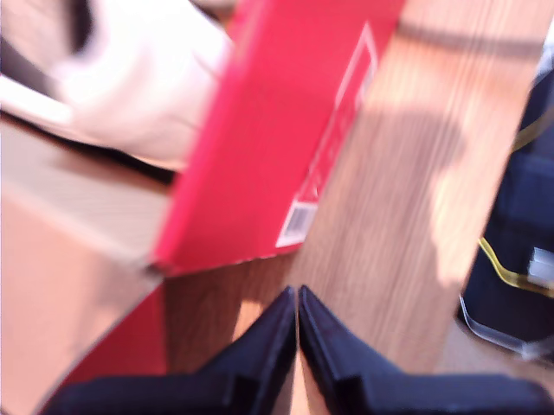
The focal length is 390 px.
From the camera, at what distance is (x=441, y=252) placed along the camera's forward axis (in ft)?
0.58

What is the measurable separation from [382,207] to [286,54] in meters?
0.11

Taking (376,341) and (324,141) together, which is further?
(376,341)

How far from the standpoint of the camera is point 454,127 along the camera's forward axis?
0.18 m

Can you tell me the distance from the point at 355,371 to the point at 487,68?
0.504 feet

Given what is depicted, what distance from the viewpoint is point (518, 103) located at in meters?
0.17

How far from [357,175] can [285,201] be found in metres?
0.07

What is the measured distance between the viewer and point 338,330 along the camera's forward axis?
0.10 meters

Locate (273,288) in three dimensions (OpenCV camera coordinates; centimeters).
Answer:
(-0.7, 3.8, 20.4)

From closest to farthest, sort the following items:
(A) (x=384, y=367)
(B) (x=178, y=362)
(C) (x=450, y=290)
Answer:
(A) (x=384, y=367) < (C) (x=450, y=290) < (B) (x=178, y=362)

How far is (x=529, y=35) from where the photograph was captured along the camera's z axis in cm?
16.8

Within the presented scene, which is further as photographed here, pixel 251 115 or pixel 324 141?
pixel 324 141

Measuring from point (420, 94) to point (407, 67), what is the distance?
0.01 m

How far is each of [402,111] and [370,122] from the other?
0.01m

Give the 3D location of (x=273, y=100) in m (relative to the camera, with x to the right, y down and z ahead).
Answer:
(-0.003, -0.029, 0.099)

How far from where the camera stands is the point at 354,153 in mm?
192

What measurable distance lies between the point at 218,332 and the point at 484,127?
166 millimetres

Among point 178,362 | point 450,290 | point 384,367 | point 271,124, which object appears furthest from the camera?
point 178,362

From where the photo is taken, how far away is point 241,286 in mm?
210

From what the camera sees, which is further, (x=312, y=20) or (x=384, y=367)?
(x=312, y=20)

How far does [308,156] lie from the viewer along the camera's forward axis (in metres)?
0.13

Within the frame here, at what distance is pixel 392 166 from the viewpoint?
18.6 cm

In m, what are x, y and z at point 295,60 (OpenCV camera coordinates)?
(0.002, -0.040, 0.102)
